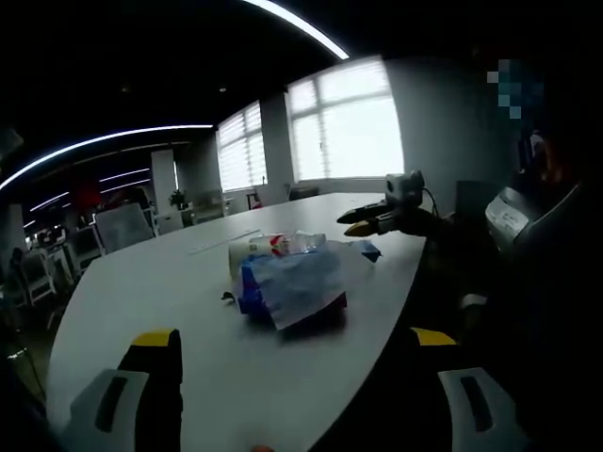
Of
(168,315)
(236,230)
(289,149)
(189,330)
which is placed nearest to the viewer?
(189,330)

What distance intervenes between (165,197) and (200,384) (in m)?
5.88

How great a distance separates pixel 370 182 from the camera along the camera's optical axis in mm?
2430

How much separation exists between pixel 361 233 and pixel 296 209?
802mm

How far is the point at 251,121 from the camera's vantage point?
11.694 ft

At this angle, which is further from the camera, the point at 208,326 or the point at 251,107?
the point at 251,107

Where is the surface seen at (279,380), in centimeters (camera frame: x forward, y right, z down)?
(15.3, -1.9, 13.6)

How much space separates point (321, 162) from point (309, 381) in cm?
304.3

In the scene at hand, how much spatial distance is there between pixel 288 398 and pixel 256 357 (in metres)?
0.07

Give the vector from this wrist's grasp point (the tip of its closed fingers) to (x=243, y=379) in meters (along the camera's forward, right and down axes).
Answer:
(0.031, -0.052, 0.090)

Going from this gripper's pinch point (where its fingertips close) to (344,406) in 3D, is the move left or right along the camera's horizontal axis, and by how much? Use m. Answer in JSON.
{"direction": "right", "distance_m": 0.040}

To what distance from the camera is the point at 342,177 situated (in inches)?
107.29

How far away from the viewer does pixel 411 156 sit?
1955 mm

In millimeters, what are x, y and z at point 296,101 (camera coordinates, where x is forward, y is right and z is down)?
(2801, -46, -2298)

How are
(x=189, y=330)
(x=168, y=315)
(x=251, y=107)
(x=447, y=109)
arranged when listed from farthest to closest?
1. (x=251, y=107)
2. (x=447, y=109)
3. (x=168, y=315)
4. (x=189, y=330)

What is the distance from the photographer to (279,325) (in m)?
0.21

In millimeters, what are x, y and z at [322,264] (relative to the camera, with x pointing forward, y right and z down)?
(250, 30, 34)

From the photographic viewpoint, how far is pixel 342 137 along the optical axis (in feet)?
8.32

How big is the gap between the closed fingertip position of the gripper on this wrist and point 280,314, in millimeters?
105

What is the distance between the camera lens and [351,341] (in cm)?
19.5

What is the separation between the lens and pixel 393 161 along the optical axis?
217.7 cm

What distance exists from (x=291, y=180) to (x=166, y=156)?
13.525ft

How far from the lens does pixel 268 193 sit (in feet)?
7.64

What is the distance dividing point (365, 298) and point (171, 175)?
20.069 feet

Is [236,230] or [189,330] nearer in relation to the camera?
[189,330]

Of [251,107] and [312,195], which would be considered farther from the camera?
[251,107]

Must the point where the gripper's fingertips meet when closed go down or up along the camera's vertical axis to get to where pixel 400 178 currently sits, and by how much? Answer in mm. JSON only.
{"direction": "up", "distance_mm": 168}
